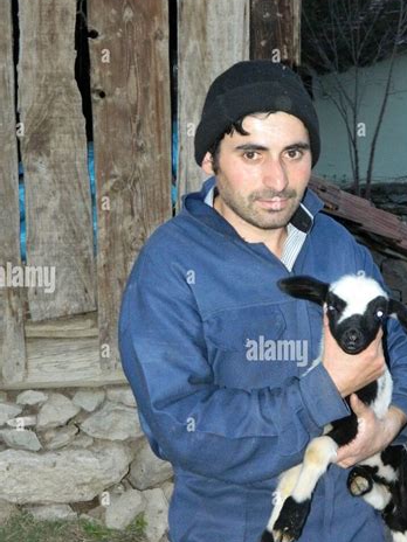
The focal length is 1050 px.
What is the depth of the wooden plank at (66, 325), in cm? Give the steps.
Edge pixels: (25, 333), (98, 324)
Physical size ≈ 39.0 cm
Size in the image = sqrt((98 - 25)^2 + (333 - 324)^2) = 74 px
Depth = focal length * physical size / size in the image = 1050 * 39.0 / 74 = 553.4 cm
